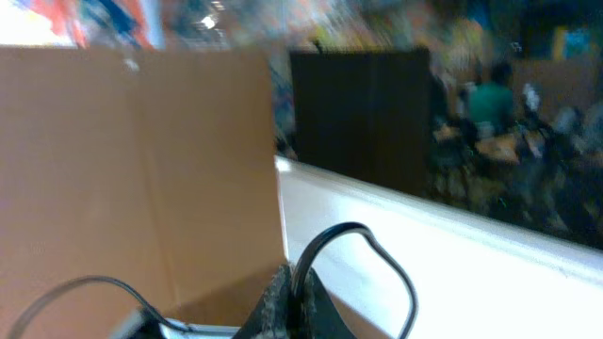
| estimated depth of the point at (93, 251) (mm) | 773 |
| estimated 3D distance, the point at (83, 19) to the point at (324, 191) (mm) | 1869 |
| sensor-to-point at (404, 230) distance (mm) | 705 |
